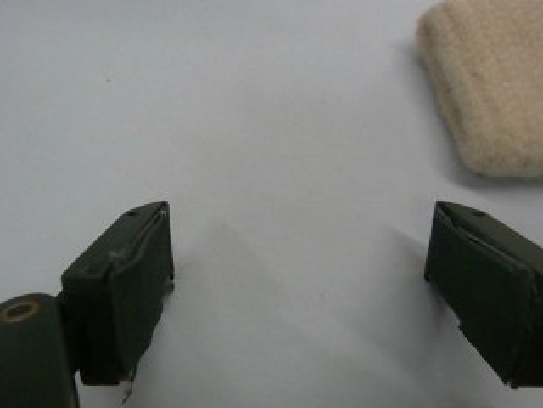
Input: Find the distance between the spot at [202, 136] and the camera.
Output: Roughly 13.0 cm.
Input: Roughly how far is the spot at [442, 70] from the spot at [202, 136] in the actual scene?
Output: Roughly 8.7 cm.
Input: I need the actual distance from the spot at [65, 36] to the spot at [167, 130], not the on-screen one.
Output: Roughly 7.5 cm.
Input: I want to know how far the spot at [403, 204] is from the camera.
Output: Roughly 11.7 cm.
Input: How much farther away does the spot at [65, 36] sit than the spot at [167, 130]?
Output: Roughly 2.7 cm.
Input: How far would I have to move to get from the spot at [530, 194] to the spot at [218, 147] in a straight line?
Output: Roughly 10.4 cm.
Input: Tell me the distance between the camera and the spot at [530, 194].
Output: Roughly 11.9 cm.
